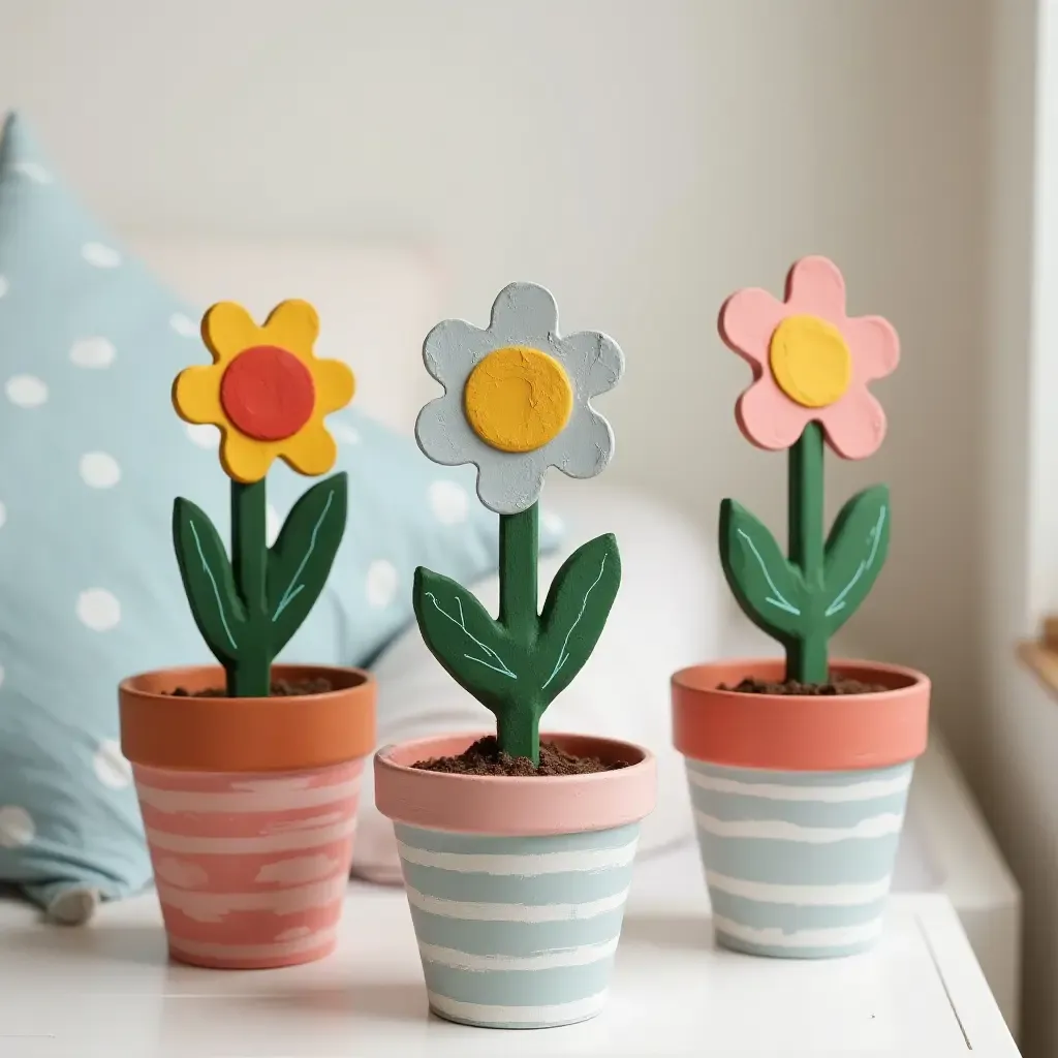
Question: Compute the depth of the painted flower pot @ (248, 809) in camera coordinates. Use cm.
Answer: Maybe 79.1 cm.

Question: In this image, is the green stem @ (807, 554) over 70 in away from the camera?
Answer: No.

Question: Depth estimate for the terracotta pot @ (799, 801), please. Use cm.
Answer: Estimated at 79.7 cm.

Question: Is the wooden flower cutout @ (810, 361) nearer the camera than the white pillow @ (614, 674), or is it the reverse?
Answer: The wooden flower cutout, it seems.

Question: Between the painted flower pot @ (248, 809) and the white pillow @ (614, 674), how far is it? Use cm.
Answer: Close to 24.0 cm.

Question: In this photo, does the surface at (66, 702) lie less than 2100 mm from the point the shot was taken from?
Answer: Yes.

